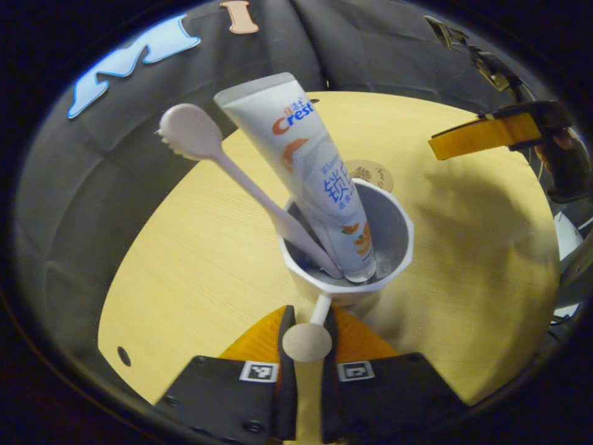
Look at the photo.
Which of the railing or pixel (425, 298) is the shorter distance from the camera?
railing not visible
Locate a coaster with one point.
(373, 173)
